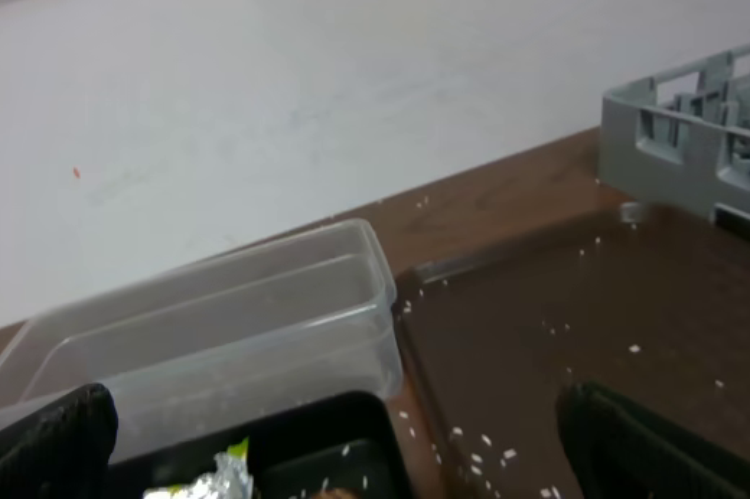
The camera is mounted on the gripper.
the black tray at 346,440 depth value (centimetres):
33.1
